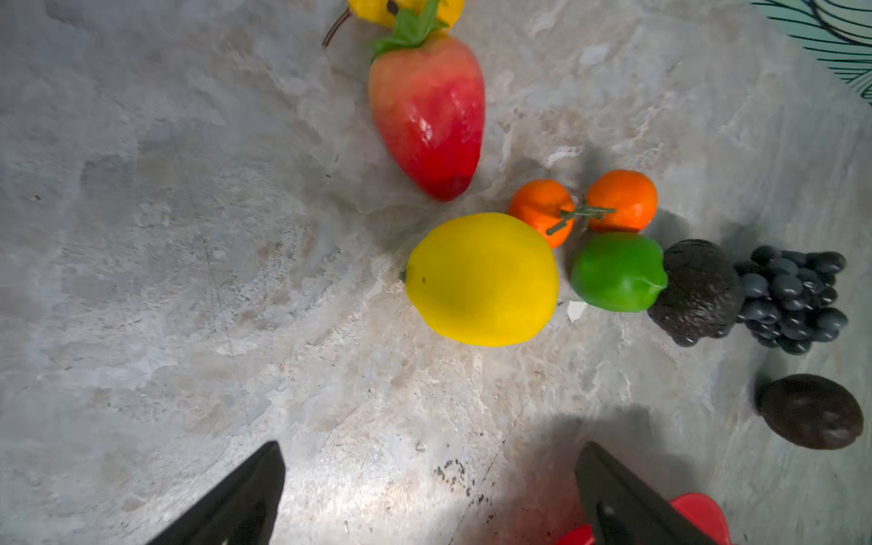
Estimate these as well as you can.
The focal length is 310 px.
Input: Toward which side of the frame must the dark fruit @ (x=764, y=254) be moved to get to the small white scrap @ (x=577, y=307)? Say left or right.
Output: left
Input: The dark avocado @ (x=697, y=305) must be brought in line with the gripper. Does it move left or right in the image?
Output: left
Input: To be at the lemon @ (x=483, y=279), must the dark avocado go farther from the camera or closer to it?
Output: closer
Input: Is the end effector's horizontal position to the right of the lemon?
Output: no
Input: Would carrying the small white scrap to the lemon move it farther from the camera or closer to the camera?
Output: closer
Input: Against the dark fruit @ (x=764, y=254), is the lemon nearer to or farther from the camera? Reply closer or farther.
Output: closer
